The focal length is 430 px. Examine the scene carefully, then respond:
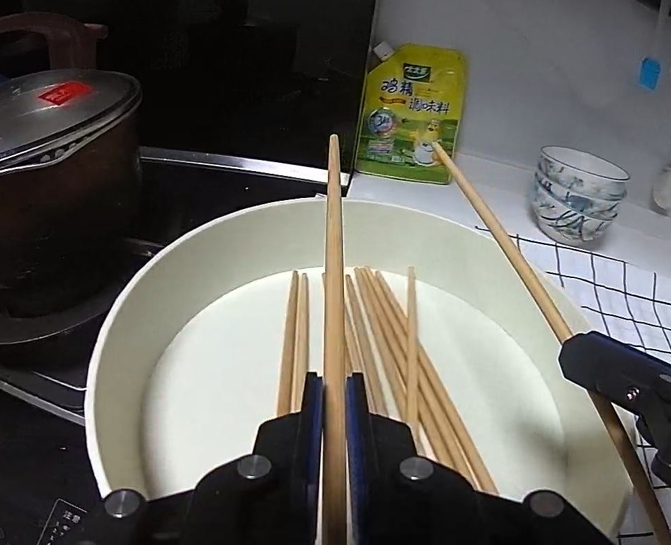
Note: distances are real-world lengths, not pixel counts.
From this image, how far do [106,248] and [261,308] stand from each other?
4.75 inches

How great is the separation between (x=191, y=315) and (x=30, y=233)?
0.123m

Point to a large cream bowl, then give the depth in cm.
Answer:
[141, 300], 22.3 cm

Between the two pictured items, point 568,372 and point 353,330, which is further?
point 353,330

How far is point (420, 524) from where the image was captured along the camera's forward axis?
0.066 metres

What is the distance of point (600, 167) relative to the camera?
456 millimetres

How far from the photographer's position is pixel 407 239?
322mm

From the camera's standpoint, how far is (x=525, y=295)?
0.928ft

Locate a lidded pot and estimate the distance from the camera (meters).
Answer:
(24, 162), 0.181 meters

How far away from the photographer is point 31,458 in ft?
0.650

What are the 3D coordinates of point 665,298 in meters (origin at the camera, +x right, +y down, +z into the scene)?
(0.396, 0.029, 0.393)

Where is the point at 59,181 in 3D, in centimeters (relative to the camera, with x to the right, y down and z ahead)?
(-16.2, -5.4, 20.5)

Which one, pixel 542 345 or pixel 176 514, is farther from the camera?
pixel 542 345

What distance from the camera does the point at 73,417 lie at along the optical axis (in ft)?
0.746

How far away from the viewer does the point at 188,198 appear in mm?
455

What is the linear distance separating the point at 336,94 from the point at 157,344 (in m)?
0.339

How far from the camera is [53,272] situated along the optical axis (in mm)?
236

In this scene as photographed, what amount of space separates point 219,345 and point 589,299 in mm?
362

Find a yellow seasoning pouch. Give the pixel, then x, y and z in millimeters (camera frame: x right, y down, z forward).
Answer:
(411, 114), at (95, -200, 503)

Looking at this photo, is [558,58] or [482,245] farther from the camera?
[558,58]
